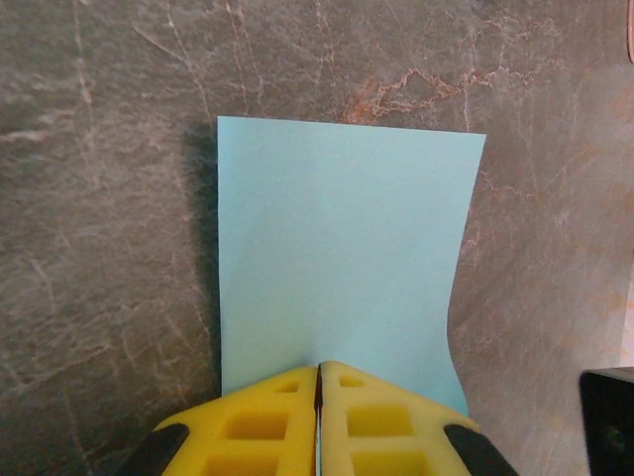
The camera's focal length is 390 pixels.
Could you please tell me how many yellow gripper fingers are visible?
Two yellow fingers
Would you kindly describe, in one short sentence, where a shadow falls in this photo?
A soft dark shadow falls along the left side of the light blue sheet.
How far apart, point to point, are the paper seen at x=337, y=257 and the spot at pixel x=519, y=451? Measure in cm. A rough figure will do.
About 22 centimeters.
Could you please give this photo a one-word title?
Grasp
Next: depth of the spot at pixel x=611, y=241 minus depth of the paper seen at x=337, y=257. Measure in cm. A rough figure will do.
About 28 centimeters.
